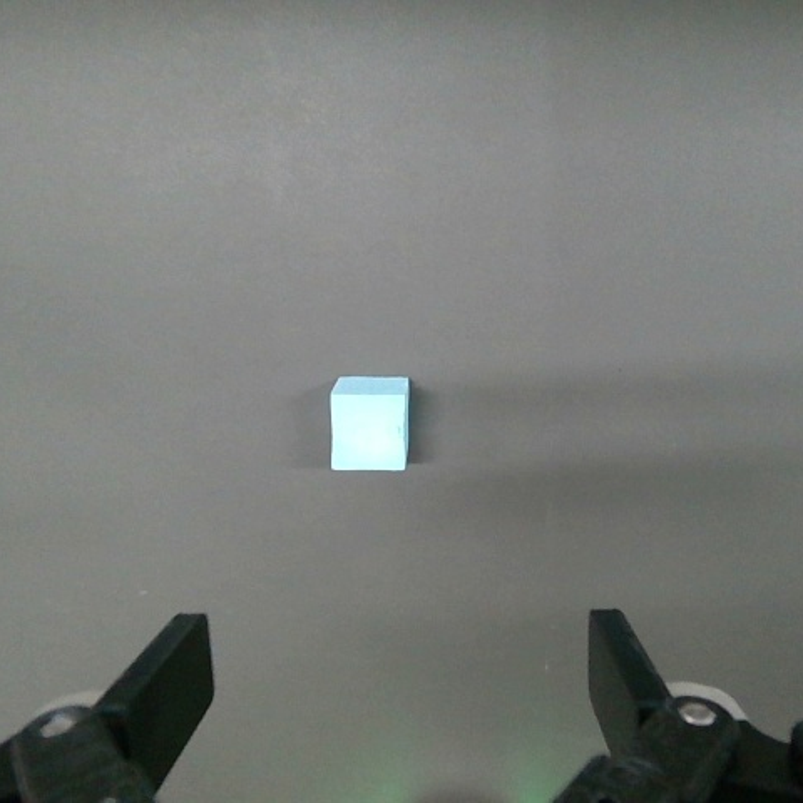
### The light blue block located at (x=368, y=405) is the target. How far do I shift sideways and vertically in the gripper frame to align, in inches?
Move the gripper 1.9 in left and 1.4 in up.

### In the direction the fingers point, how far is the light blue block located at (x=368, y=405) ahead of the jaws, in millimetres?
Roughly 335 mm.

